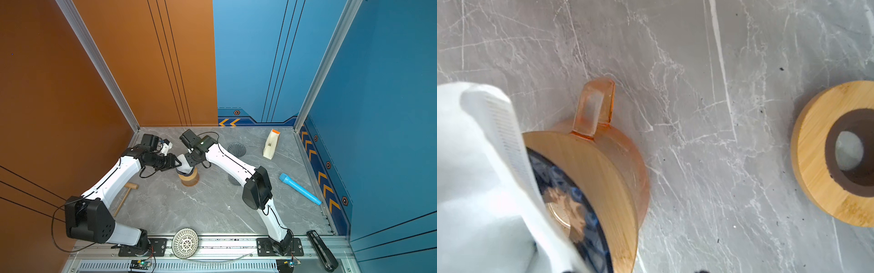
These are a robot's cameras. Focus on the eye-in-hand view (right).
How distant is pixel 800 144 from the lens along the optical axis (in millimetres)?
234

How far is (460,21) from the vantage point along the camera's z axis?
25.5 centimetres

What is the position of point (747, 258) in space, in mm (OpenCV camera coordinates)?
(73, 91, 262)

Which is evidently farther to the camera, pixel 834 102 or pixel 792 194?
pixel 792 194

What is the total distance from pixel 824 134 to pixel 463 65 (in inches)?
11.60

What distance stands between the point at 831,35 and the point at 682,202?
7.09 inches

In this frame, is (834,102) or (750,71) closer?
(834,102)

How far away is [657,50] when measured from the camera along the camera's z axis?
0.847 ft

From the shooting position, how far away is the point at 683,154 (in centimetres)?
26.0

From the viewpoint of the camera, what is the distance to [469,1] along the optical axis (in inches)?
10.02

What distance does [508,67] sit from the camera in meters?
0.256

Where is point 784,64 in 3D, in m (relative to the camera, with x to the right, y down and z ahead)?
(0.107, -0.057, 0.260)

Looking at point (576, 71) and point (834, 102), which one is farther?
point (576, 71)

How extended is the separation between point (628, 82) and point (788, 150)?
14.2 centimetres

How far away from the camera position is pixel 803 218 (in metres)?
0.263

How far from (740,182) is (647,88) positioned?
0.345 feet

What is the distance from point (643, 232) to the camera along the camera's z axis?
10.25 inches

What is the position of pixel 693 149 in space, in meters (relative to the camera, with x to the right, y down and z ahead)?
(0.031, 0.009, 0.260)

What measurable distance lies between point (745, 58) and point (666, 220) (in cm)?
14.2

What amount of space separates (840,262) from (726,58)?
0.178 m

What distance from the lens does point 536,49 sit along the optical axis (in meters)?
0.256
